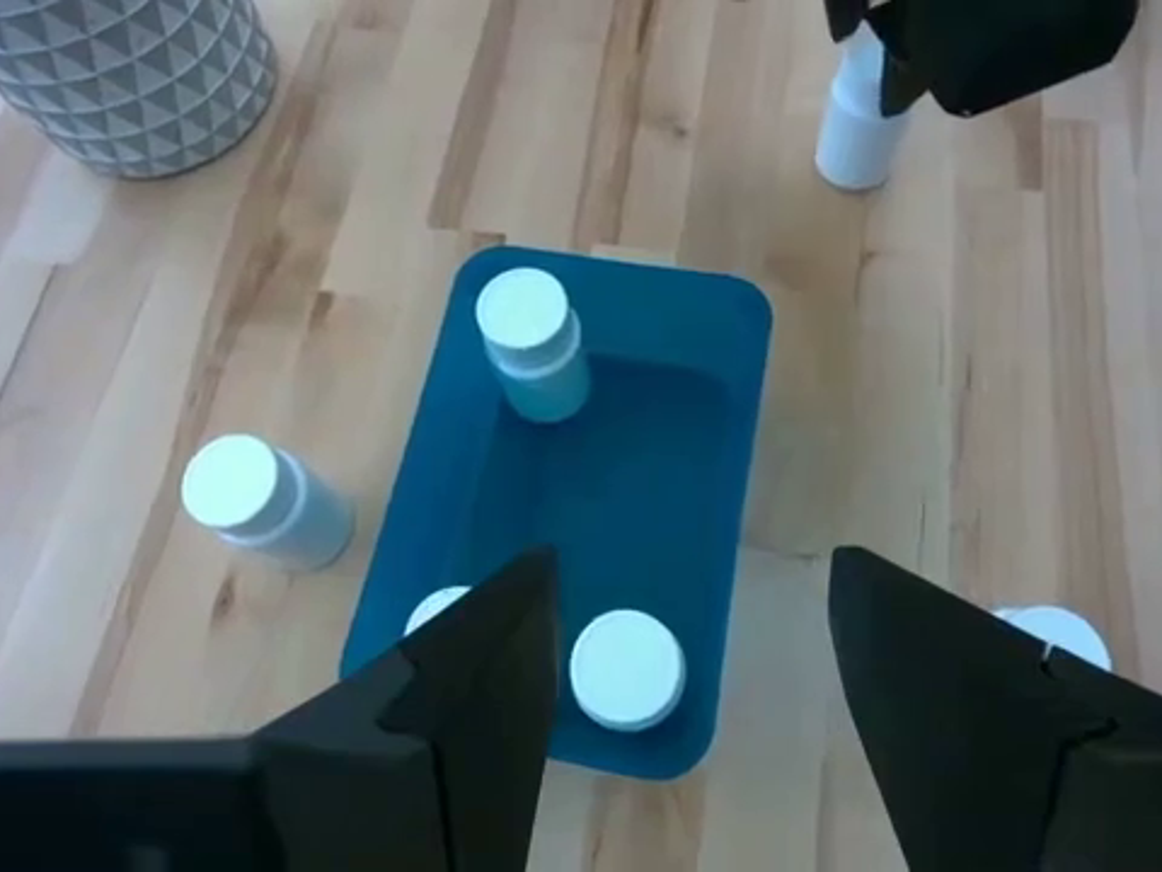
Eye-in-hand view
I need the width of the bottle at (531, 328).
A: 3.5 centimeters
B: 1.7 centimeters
A
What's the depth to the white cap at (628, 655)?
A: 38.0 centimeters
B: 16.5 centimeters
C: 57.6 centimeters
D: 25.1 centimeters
D
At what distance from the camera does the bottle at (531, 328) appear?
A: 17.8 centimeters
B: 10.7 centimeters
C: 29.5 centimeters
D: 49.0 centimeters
C
